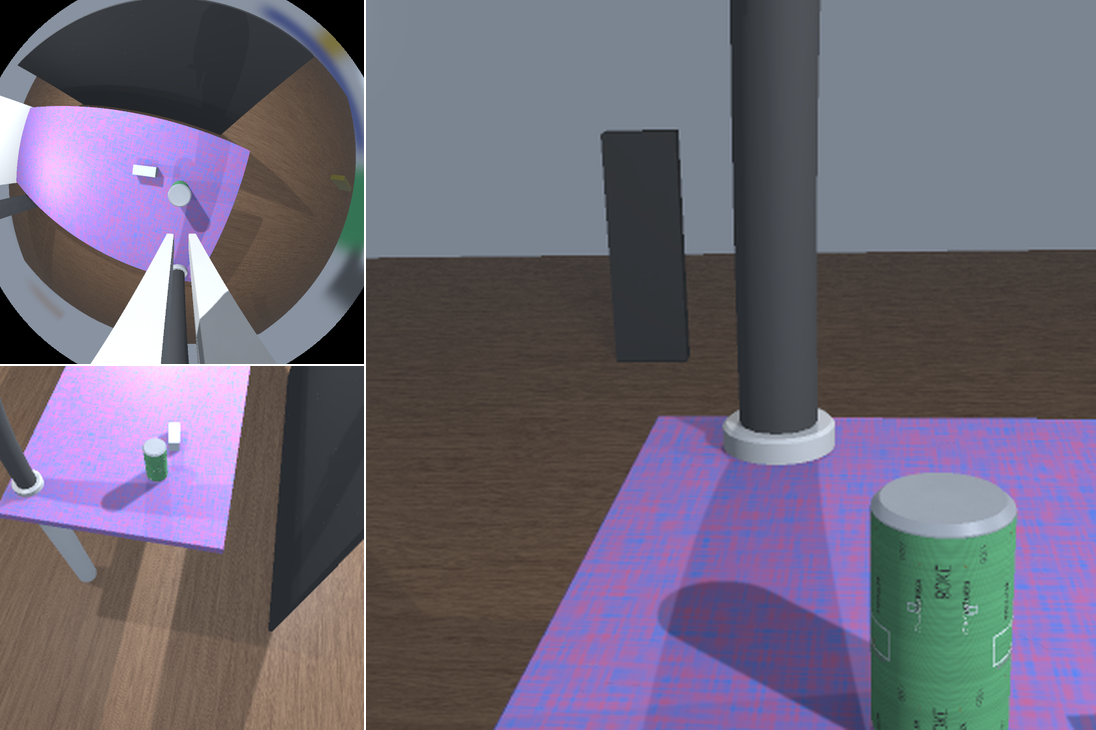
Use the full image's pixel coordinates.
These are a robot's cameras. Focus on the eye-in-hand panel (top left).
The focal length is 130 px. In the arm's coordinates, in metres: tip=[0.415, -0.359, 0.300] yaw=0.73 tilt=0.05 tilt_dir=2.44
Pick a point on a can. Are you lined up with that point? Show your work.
Can: pixel (179, 193)
Spot straight below the gripper: (181, 189)
Offset right in the image ~ -0.004 m
Offset up in the image ~ -0.012 m
Image right, in the arm's axes = (cos(yaw), sin(yaw)) = (cos(0.73), sin(0.73)) = (0.745, 0.667)
Image up, in the arm's axes = (-sin(yaw), cos(yaw)) = (-0.667, 0.745)
Move = offset right * image right + offset up * image up = -0.004 * (0.745, 0.667) + (-0.012) * (-0.667, 0.745) = (0.005, -0.012) m
New position = tip + move = (0.415, -0.359) + (0.005, -0.012) = (0.420, -0.371) m
Length of the move = sqrt(0.005**2 + (-0.012)**2) = 0.013 m
Lined up (within 0.02 m)? 0.013 < 0.02, so yes
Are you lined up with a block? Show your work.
Block: pixel (145, 171)
Spot straight below the gripper: (181, 189)
Offset right in the image ~ -0.124 m
Offset up in the image ~ 0.050 m
Image right, in the arm's axes = (cos(yaw), sin(yaw)) = (cos(0.73), sin(0.73)) = (0.745, 0.667)
Image up, in the arm's axes = (-sin(yaw), cos(yaw)) = (-0.667, 0.745)
Move = offset right * image right + offset up * image up = -0.124 * (0.745, 0.667) + 0.050 * (-0.667, 0.745) = (-0.126, -0.045) m
New position = tip + move = (0.415, -0.359) + (-0.126, -0.045) = (0.289, -0.404) m
Length of the move = sqrt((-0.126)**2 + (-0.045)**2) = 0.134 m
Lined up (within 0.02 m)? 0.134 >= 0.02, so no
